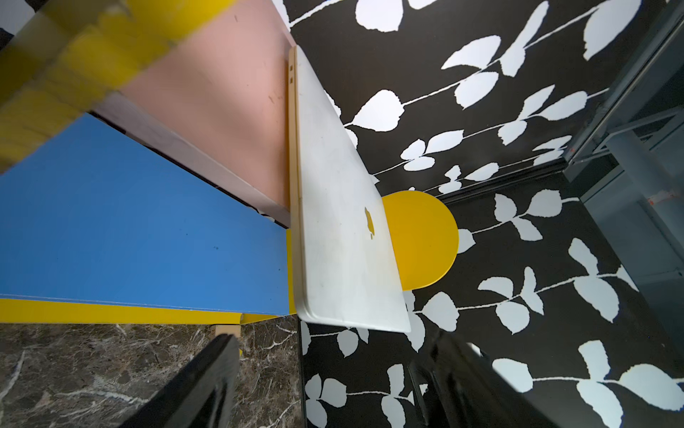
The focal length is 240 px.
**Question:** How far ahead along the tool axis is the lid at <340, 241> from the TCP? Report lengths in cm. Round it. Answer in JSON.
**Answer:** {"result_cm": 8}

